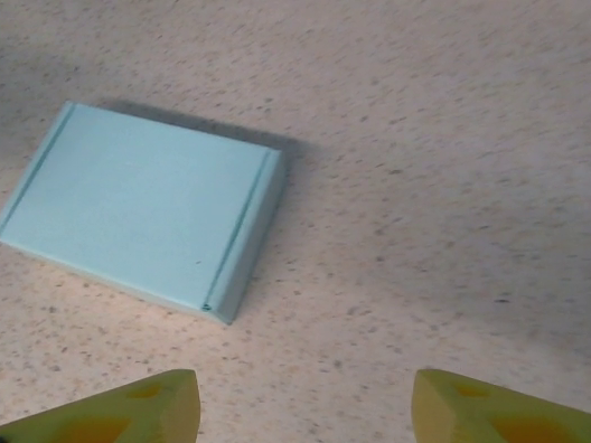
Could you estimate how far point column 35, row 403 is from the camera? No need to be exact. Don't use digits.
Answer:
two hundred sixty-five millimetres
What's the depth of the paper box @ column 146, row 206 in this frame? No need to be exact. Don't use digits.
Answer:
two hundred fifty-seven millimetres
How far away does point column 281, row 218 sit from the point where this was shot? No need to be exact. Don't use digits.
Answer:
two hundred eighty-nine millimetres
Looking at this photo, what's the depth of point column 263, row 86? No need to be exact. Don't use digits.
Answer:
three hundred thirty-one millimetres
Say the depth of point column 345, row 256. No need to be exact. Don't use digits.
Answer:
two hundred seventy-three millimetres
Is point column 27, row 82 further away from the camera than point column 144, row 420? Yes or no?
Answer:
yes
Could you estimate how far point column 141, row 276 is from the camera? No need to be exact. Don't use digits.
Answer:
two hundred forty millimetres
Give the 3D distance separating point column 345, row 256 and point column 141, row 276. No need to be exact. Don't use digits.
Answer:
one hundred twenty millimetres
